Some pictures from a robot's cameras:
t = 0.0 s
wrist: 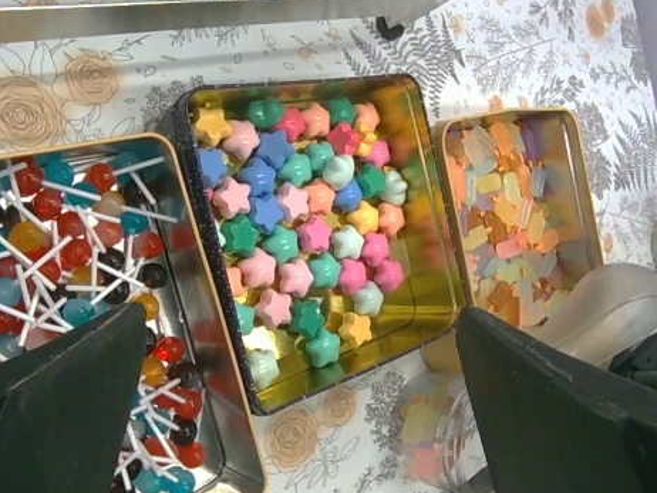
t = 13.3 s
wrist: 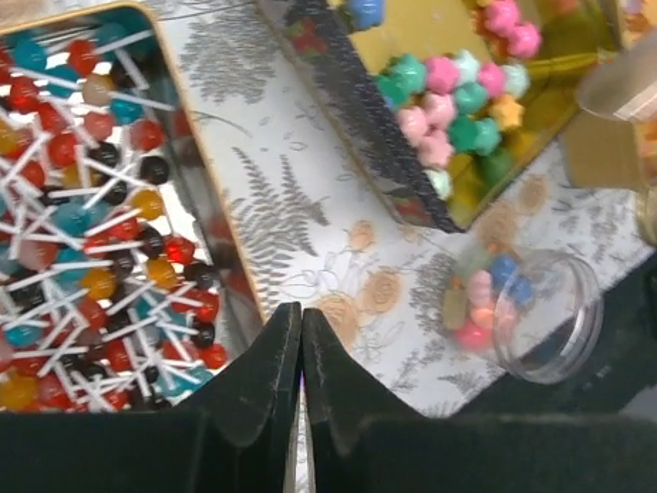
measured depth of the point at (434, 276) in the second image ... 37.2 cm.
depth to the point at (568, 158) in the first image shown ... 49.6 cm.
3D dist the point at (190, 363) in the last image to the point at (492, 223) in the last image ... 23.4 cm.
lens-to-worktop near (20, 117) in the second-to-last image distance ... 26.7 cm.
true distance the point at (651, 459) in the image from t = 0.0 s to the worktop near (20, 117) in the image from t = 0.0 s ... 29.0 cm.
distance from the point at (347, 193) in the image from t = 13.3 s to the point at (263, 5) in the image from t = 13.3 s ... 11.2 cm.
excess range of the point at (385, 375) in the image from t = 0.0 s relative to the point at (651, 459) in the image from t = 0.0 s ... 33.1 cm.
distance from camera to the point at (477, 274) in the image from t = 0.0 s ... 45.2 cm.
